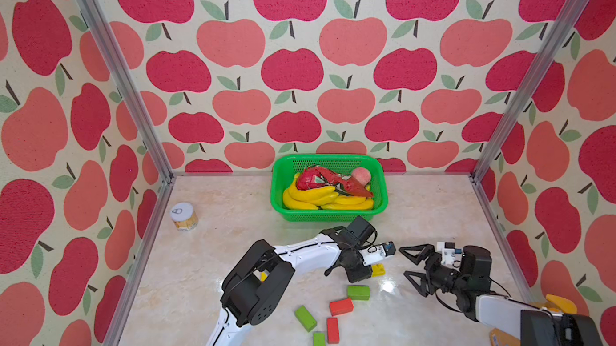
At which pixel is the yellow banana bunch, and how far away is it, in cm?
(328, 198), 104.7 cm
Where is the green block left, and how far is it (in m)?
(303, 315), 0.878 m
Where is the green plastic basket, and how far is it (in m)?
(284, 167), 1.153 m
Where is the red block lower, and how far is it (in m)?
(332, 324), 0.863 m
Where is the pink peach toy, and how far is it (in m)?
(363, 174), 1.134 m
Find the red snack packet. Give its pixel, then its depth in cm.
(310, 177), 110.6 cm
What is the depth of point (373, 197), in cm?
110.3
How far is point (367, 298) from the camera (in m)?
0.914
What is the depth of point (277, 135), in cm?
114.0
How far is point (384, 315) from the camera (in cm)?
90.0
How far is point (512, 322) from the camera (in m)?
0.554
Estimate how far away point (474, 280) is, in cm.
72.4
